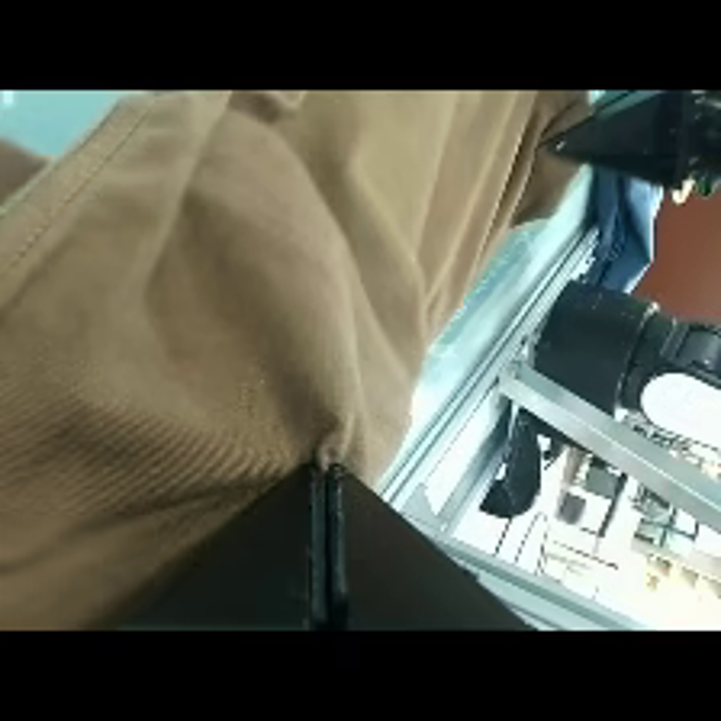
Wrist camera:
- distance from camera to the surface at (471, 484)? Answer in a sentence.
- Its depth is about 62cm.
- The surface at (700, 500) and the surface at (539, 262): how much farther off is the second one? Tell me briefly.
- Around 12cm, I think.
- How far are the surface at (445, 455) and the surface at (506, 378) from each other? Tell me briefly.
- roughly 8cm
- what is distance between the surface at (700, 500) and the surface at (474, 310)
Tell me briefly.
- Just about 19cm.
